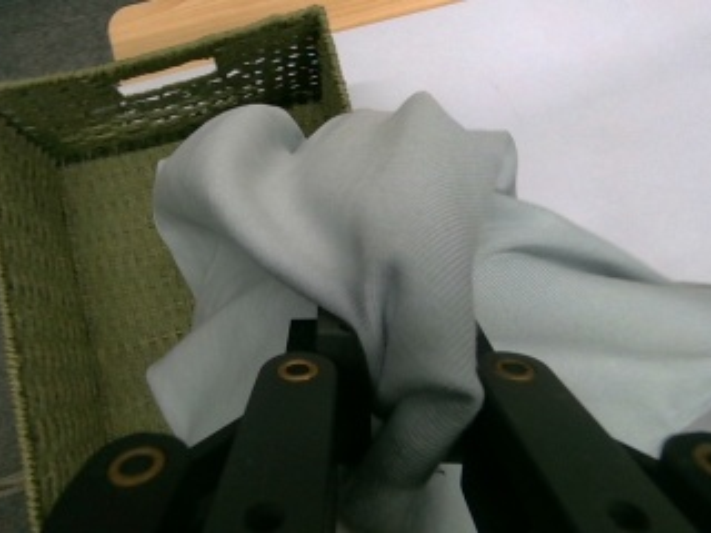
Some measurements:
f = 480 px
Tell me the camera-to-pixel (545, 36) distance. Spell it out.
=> forty-eight centimetres
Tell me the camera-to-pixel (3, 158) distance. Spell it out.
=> thirty-three centimetres
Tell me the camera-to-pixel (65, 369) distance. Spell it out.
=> thirty-five centimetres
